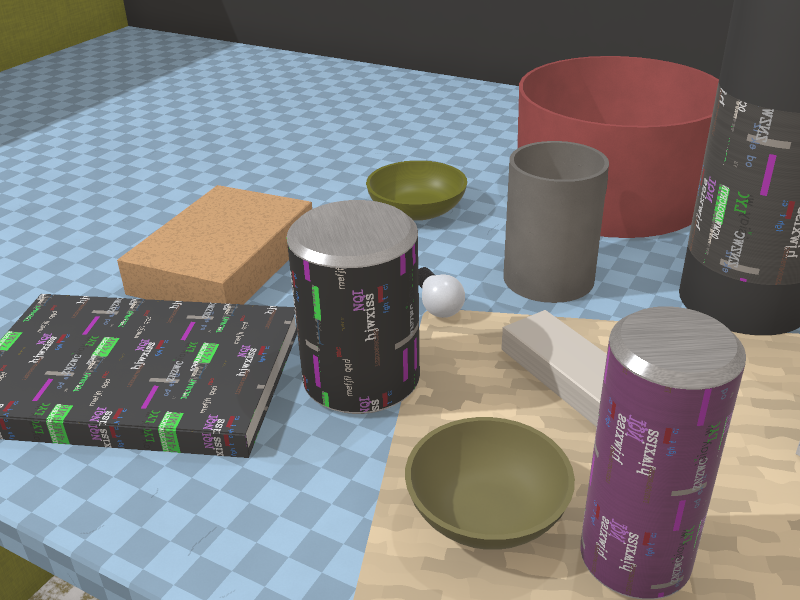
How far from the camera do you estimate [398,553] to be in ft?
1.37

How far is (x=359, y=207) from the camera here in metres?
0.49

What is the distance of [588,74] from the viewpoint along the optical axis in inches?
30.22

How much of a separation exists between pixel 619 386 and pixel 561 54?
2.226 feet

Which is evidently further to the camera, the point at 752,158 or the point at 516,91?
the point at 516,91

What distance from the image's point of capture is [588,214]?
0.57 m

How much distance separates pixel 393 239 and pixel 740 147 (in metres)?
0.22

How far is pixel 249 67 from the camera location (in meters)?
1.06

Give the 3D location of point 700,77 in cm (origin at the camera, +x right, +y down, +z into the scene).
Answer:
(25.8, -19.1, 72.1)

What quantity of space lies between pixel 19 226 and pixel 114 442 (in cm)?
31.8

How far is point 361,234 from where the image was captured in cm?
46.4

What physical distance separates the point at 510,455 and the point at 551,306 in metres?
0.17

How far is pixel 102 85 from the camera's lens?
1.02m

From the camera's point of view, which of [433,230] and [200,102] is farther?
[200,102]

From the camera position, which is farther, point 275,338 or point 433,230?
point 433,230

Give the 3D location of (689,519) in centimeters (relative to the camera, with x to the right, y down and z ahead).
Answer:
(12.4, 9.4, 36.0)

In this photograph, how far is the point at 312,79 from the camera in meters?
1.02

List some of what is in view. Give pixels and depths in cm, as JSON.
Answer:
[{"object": "can", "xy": [658, 447], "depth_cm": 33.7}, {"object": "mug", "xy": [554, 220], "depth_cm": 56.4}]
